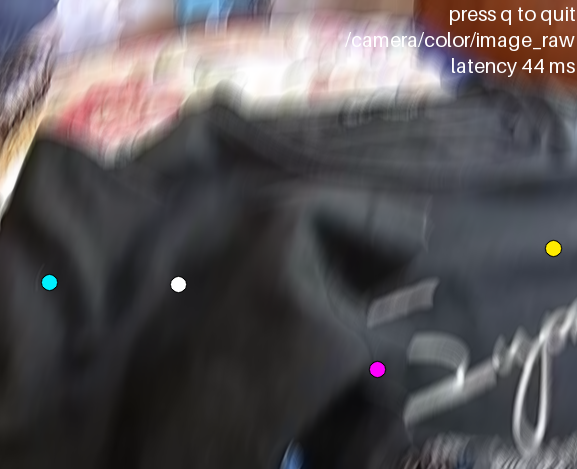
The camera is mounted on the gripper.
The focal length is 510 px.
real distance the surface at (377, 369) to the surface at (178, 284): 7.1 cm.
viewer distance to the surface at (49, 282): 15.5 cm.
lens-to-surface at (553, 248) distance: 18.9 cm.
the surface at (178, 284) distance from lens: 16.2 cm.
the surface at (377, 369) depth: 12.7 cm.
